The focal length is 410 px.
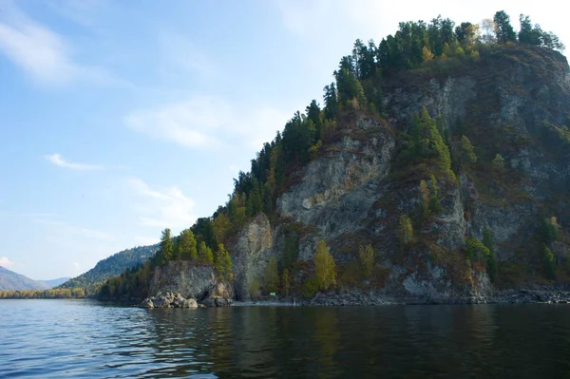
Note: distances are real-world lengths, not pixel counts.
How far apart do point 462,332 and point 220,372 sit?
28.4 m

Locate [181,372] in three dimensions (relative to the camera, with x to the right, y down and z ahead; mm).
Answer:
(-6141, 10924, 24203)

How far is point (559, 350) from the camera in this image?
30.0 meters

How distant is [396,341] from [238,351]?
46.0ft

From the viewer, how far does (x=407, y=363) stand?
2584 cm

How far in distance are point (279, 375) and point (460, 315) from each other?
52.7 metres

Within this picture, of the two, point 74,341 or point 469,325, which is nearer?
point 74,341

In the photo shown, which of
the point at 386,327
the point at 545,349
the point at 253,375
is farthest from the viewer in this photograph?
the point at 386,327

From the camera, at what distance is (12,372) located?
25.8 metres

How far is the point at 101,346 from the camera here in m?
37.5

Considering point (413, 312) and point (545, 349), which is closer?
point (545, 349)

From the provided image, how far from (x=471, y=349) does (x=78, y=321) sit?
65.2 meters

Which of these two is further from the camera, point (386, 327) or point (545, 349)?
point (386, 327)

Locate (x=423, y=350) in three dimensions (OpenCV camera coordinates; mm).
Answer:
(10368, 12113, 30469)

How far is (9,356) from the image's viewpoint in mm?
32500

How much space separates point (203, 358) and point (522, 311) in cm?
6763

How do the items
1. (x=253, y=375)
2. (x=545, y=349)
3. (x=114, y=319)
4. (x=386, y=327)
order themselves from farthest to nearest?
(x=114, y=319) → (x=386, y=327) → (x=545, y=349) → (x=253, y=375)

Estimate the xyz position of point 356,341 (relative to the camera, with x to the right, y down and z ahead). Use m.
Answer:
(6.39, 13.55, 36.22)

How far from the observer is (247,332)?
150ft

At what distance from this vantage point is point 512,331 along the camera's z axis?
41594 millimetres

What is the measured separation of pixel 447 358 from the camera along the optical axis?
2731 cm

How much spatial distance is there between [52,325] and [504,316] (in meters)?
70.4

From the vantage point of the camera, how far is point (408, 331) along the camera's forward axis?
43.1m
